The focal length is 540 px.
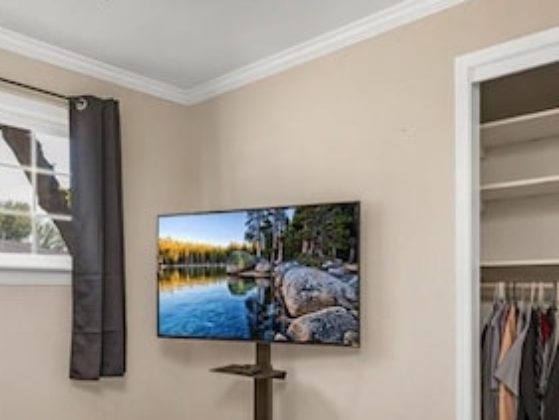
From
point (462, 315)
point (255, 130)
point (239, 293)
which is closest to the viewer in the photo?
point (462, 315)

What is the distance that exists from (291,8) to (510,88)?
1.23 meters

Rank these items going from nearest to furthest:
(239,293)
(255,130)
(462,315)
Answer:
(462,315), (239,293), (255,130)

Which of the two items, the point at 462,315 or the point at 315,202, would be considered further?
the point at 315,202

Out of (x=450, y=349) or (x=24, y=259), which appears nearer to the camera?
(x=450, y=349)

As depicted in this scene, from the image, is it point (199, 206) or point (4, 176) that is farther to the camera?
point (199, 206)

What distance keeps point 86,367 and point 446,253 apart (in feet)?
6.75

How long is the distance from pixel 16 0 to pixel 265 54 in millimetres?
1290

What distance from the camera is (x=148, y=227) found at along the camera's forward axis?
352cm

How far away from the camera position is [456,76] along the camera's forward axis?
2557 mm

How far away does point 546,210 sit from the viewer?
295cm

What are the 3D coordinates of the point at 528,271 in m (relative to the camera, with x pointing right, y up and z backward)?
(1.41, -0.36, -3.00)

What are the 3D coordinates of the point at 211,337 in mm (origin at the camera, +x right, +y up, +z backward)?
(-370, -710, -2869)

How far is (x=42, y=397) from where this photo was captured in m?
2.86

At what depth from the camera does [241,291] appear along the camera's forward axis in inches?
110

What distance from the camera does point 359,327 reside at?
8.37ft

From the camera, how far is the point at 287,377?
3.04 meters

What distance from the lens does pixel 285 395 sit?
304 cm

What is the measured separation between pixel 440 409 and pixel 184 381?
184 cm

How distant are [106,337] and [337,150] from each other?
171 centimetres

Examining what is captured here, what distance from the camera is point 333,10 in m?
2.81

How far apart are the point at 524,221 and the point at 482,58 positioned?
1.02 m

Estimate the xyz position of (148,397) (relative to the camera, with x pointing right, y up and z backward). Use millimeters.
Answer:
(-853, -1224, -3340)
